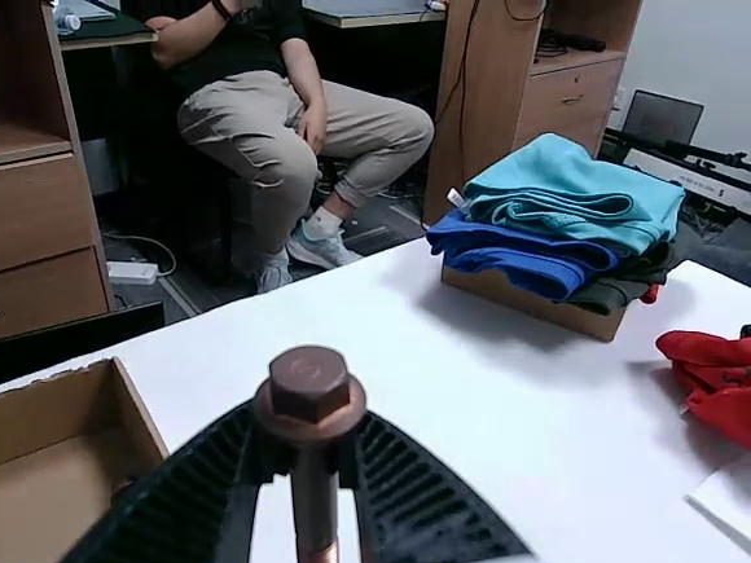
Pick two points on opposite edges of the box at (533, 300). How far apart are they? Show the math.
Real size ≈ 14.6 cm
Opposite edges: (443, 273), (618, 326)
Size in pixels = √((618 - 443)² + (326 - 273)²) = 183 px
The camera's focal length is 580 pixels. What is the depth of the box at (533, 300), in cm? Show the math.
Distance from the camera = focal length × real size / size in pixels = 580 × 14.6 / 183 = 46.3 cm
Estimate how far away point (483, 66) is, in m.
1.700
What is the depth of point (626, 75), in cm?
246.5
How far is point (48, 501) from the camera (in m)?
0.327
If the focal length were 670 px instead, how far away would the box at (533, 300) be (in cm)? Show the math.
Distance from the camera = focal length × real size / size in pixels = 670 × 14.6 / 183 = 53.5 cm
